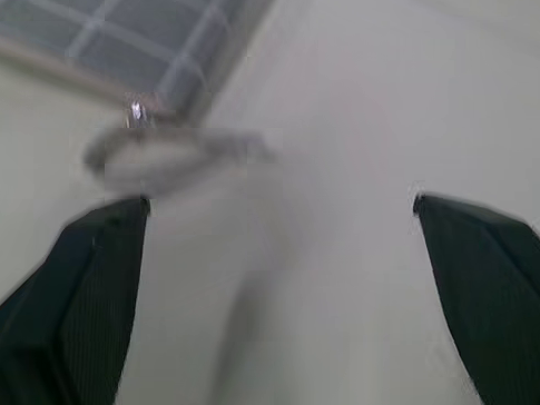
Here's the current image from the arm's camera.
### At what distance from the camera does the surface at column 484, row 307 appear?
7.6 cm

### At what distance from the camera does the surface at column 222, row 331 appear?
13.5 cm

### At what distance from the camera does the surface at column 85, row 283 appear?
6.3 cm

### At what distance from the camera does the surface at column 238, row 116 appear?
18.7 cm

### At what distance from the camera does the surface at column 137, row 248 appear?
9.0 cm

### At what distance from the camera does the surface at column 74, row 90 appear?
17.5 cm

